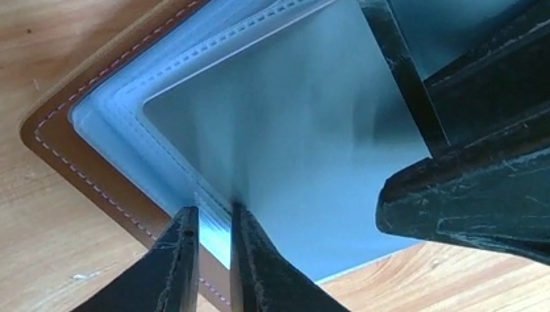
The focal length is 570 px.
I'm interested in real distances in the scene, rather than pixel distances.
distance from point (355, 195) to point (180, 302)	7.4 cm
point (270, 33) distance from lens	12.3 cm
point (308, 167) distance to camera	14.3 cm
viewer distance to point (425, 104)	13.3 cm
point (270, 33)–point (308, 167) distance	3.7 cm
